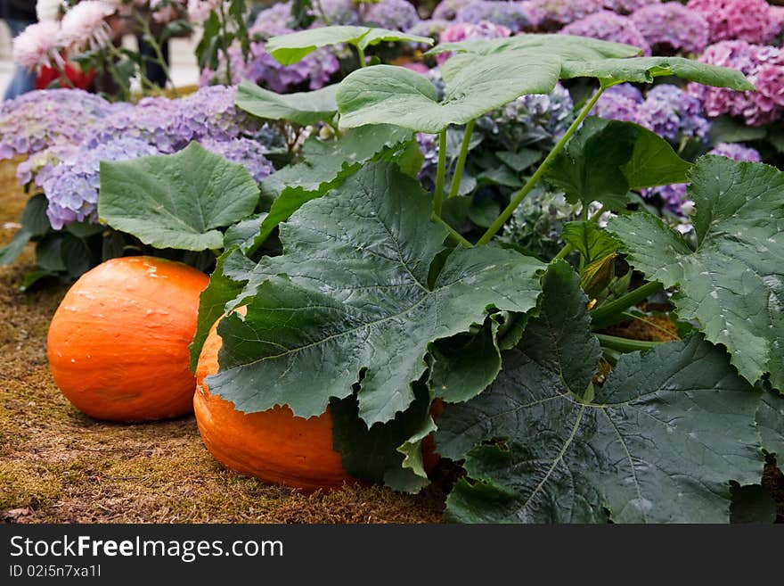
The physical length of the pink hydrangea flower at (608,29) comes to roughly 0.18 m.
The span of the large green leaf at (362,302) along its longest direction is 0.42 m.
